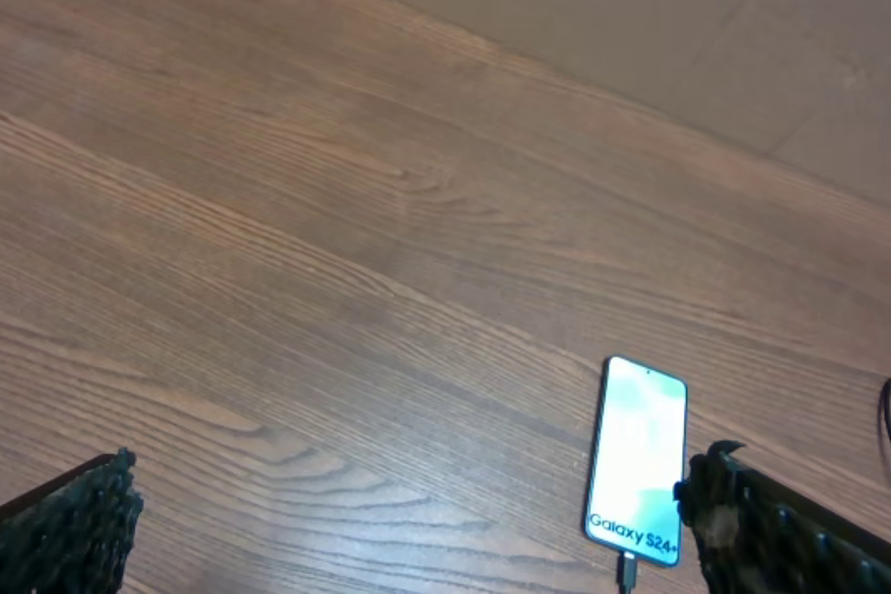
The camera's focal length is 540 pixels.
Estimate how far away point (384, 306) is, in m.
0.467
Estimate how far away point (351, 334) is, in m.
0.449
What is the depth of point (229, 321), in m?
0.435
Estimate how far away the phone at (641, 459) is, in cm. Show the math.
Physical size ≈ 15.4 cm
Opposite edges: (630, 551), (653, 369)
Size in pixels = √((653 - 630)² + (551 - 369)²) = 183 px
Depth = focal length · physical size / size in pixels = 540 · 15.4 / 183 = 45.4 cm
